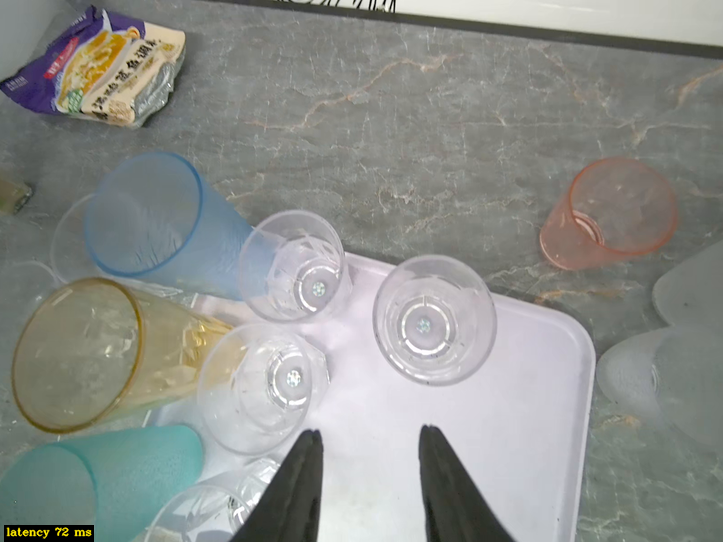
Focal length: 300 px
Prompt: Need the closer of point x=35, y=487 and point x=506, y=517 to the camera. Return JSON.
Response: {"value": "point x=35, y=487"}

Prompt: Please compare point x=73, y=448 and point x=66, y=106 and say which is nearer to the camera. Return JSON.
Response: {"value": "point x=73, y=448"}

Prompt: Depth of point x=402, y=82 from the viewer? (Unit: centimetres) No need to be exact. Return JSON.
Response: {"value_cm": 37}

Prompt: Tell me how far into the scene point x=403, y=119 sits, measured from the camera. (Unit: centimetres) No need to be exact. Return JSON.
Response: {"value_cm": 36}

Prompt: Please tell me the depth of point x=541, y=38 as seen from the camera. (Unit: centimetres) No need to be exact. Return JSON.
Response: {"value_cm": 36}

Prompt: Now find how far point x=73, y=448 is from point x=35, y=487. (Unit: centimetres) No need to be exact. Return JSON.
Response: {"value_cm": 3}

